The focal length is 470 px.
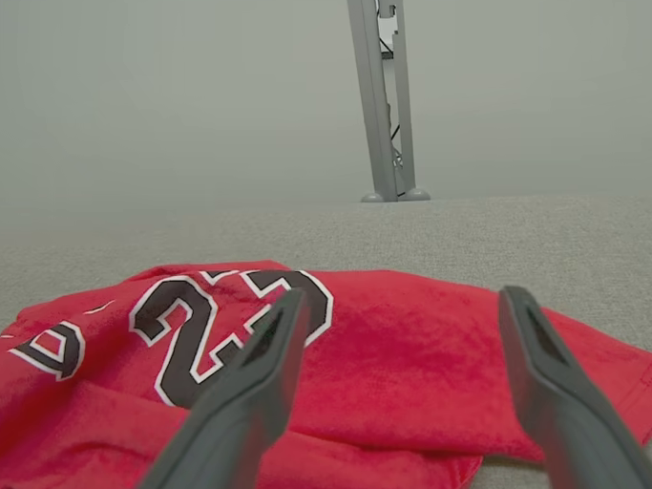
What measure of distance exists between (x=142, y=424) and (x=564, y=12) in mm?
652

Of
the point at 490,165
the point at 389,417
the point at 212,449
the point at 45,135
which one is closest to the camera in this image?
the point at 212,449

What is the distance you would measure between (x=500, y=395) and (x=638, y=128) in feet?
1.953

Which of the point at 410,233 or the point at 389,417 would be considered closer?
the point at 389,417

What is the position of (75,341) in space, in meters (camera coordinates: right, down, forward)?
(-0.118, 0.046, 0.240)

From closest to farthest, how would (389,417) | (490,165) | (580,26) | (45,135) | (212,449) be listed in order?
(212,449) < (389,417) < (580,26) < (490,165) < (45,135)

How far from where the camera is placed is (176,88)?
0.744 meters

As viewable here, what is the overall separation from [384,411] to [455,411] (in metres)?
0.033

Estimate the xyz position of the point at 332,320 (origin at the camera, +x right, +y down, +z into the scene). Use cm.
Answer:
(0.3, 3.8, 23.8)

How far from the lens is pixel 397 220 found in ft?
1.354

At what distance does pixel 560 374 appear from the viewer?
0.075m

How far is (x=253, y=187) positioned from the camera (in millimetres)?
801

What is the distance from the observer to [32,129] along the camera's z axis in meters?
0.828

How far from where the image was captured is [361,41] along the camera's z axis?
2.156 feet

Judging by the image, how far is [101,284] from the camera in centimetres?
39.4

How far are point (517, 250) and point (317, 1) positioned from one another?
0.476m

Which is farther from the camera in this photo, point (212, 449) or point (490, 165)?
point (490, 165)

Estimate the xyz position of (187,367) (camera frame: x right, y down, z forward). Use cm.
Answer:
(-6.6, 5.9, 23.8)

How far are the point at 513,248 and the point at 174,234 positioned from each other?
0.300m

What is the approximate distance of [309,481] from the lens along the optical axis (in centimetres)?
19.2

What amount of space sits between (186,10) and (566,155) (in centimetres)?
57.8

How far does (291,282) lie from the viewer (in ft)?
0.814

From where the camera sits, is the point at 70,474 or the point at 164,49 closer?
the point at 70,474
